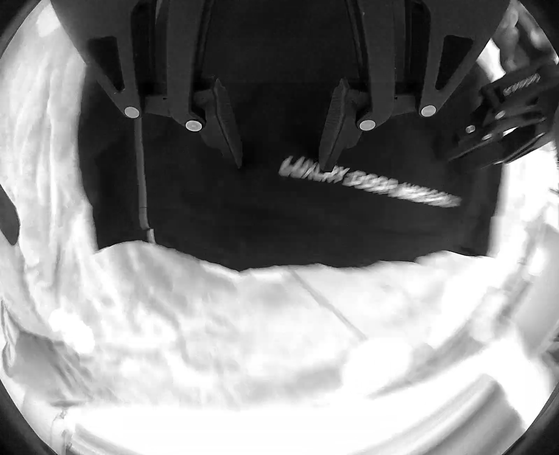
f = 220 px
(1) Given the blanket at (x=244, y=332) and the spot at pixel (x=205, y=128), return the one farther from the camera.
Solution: The blanket at (x=244, y=332)
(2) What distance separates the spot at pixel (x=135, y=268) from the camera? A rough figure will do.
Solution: Around 23 cm
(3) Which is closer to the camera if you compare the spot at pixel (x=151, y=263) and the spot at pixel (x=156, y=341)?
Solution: The spot at pixel (x=151, y=263)
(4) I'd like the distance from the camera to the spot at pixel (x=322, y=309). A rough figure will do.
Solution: Around 29 cm
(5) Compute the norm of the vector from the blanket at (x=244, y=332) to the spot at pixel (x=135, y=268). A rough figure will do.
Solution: Around 18 cm
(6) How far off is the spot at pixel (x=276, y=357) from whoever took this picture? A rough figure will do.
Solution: Around 31 cm
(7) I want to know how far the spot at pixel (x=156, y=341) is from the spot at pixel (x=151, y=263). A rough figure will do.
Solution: Around 16 cm
